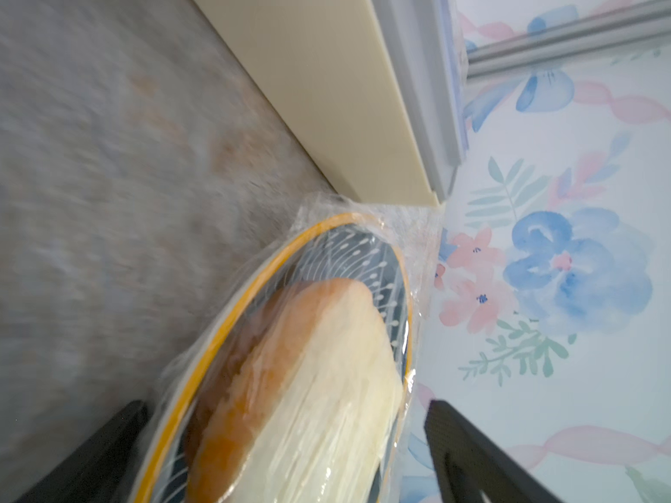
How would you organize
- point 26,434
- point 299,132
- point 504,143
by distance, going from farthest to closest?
1. point 504,143
2. point 299,132
3. point 26,434

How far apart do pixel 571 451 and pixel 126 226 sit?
1.728 feet

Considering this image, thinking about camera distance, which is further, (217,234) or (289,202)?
(289,202)

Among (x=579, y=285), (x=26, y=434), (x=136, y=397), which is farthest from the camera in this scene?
(x=579, y=285)

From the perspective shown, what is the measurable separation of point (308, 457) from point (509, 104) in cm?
56.6

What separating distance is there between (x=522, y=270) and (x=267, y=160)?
438 millimetres

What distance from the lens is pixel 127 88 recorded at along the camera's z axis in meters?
0.081

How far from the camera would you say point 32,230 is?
0.212 feet

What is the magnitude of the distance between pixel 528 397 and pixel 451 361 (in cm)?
9.6

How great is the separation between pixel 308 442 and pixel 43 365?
0.081 m

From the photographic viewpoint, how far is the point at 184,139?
0.098 meters

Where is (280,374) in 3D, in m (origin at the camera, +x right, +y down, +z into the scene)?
(-0.019, 0.039, 0.096)

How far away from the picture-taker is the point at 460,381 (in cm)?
46.9

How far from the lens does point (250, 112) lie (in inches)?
4.87

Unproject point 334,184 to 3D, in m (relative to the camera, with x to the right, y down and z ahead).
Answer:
(-0.002, -0.039, 0.184)

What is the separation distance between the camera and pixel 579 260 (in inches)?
16.87

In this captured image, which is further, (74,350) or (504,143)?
(504,143)

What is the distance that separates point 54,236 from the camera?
6.8 centimetres

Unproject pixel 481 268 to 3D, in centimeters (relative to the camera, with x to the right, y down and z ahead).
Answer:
(21.6, 2.4, 47.7)

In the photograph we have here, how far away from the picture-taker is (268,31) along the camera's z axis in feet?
0.322

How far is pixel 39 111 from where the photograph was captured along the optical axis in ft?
0.209

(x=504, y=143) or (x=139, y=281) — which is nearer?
(x=139, y=281)

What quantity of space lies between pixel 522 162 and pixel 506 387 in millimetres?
306
